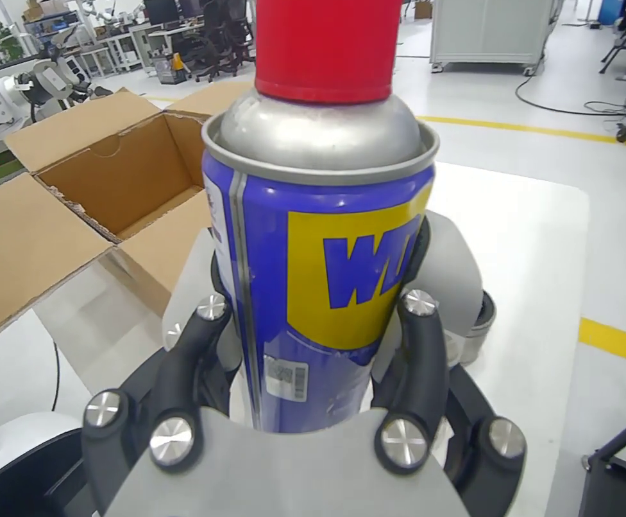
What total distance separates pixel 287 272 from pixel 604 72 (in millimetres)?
3907

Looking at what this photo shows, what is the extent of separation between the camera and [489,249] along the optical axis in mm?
394

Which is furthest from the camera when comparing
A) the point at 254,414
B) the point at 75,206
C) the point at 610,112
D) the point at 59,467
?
the point at 610,112

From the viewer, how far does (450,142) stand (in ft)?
6.20

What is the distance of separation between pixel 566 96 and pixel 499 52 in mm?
878

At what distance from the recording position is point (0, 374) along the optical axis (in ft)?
3.56

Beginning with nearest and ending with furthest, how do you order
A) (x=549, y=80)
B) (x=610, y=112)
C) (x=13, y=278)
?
(x=13, y=278), (x=610, y=112), (x=549, y=80)

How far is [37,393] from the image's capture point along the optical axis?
3.346 feet

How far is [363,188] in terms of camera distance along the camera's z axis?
66 mm

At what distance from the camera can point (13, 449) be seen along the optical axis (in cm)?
53.0

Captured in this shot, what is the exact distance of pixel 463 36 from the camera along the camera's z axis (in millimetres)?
2736

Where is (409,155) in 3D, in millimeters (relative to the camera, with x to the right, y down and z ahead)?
(23, -25, 73)

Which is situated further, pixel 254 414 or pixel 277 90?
pixel 254 414

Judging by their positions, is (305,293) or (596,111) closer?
(305,293)

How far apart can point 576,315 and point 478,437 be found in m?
0.34

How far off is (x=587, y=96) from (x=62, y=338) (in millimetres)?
3307

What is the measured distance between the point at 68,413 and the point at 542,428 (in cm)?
127.6

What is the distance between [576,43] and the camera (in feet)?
10.40

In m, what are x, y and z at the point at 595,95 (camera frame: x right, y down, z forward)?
(2.178, -1.236, 2.143)

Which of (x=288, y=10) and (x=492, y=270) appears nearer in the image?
(x=288, y=10)

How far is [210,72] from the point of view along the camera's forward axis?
12.573 ft

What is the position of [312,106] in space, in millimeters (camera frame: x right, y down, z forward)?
(0, -34, 65)

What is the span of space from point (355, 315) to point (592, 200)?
5.929ft
